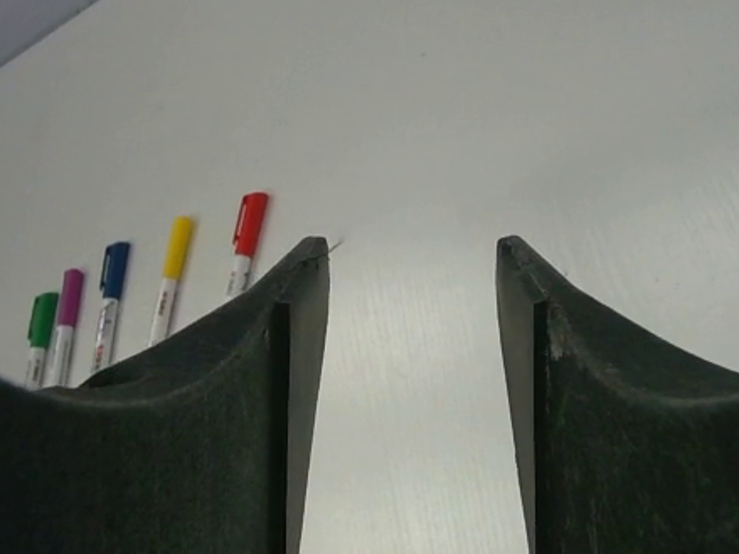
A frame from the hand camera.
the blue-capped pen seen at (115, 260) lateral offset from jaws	Left 21.1 centimetres.
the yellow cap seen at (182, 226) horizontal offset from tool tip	Left 15.5 centimetres.
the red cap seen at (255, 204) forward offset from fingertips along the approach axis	16.7 centimetres.
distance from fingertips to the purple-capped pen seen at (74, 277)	42.0 centimetres.
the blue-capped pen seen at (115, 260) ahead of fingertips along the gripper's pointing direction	16.6 centimetres.
